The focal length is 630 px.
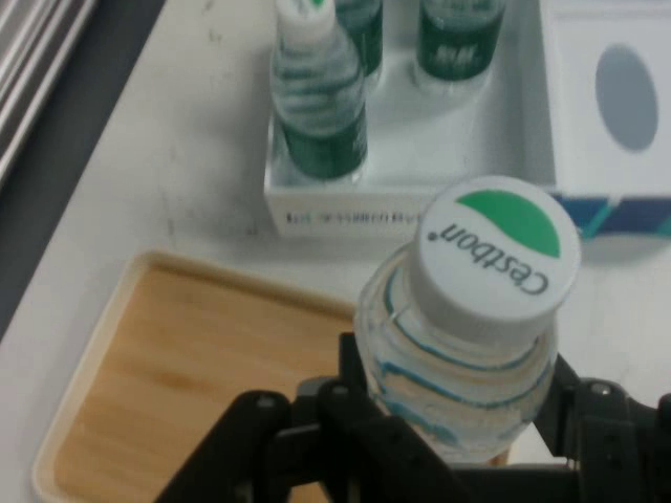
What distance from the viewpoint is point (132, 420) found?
0.446m

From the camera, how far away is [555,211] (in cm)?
12.6

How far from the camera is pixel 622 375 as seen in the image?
0.435m

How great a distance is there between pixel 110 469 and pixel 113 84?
13.09 inches

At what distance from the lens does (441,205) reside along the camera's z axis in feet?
0.421

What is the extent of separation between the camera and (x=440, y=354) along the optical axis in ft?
0.441

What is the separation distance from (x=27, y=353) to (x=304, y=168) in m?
0.247

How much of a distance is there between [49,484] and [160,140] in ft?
0.900

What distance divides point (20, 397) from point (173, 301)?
0.417 feet

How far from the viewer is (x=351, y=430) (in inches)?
4.39

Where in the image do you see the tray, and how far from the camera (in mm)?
(198, 368), 456 mm

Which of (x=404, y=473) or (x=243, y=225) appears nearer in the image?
(x=404, y=473)

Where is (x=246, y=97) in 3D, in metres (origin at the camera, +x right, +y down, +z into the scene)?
(-0.076, -0.131, 0.542)

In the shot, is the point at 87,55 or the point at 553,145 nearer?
the point at 553,145

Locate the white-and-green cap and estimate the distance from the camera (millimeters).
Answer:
(496, 252), 121 millimeters

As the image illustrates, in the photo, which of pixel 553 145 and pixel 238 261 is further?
pixel 238 261

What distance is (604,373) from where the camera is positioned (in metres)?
0.437

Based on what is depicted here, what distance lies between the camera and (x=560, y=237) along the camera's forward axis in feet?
0.402

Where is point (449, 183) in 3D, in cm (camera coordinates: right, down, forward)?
(8.8, -5.2, 49.4)
